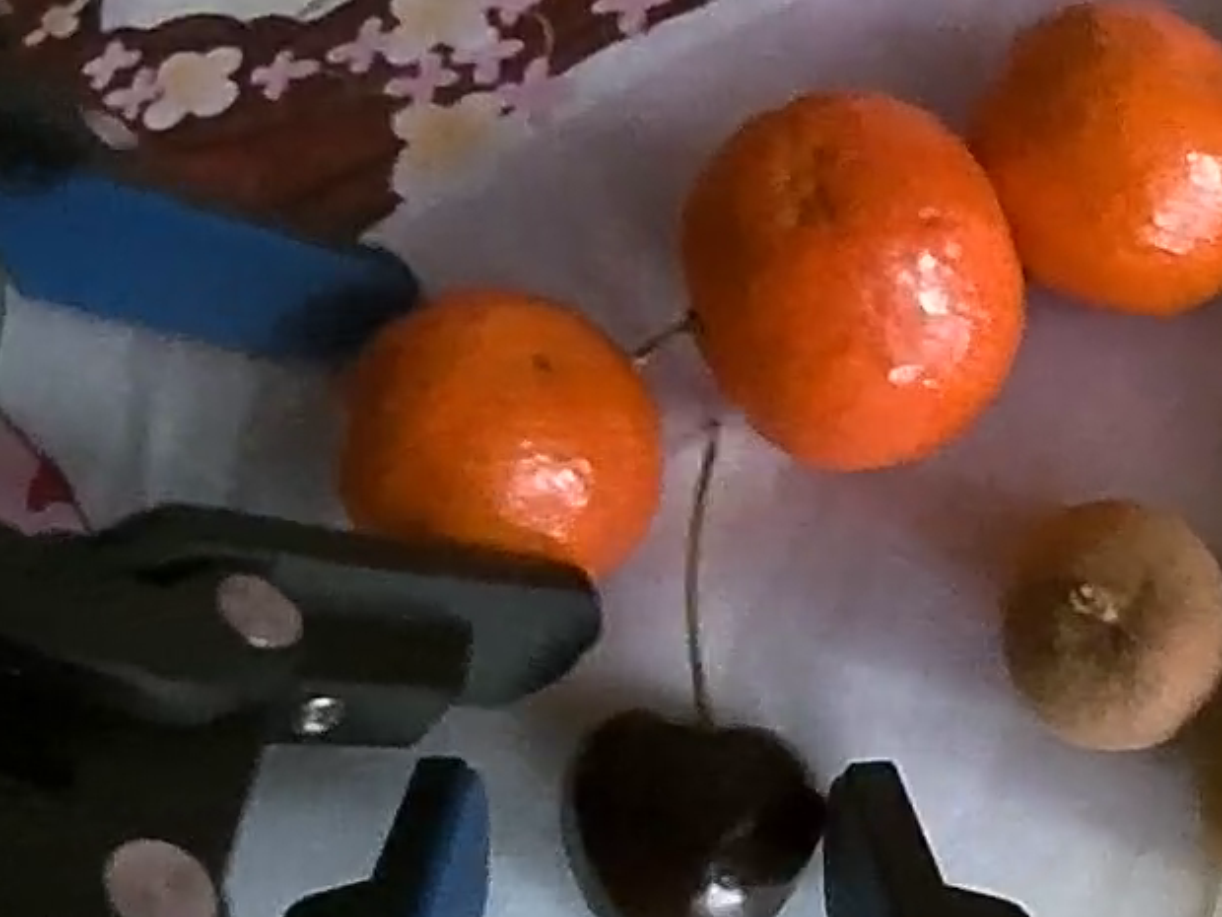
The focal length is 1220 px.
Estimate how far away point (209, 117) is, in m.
0.176
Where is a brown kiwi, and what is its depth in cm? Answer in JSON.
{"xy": [1116, 612], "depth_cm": 11.2}
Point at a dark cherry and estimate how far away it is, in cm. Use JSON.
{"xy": [690, 825], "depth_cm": 11.9}
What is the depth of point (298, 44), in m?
0.177
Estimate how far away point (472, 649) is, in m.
0.118
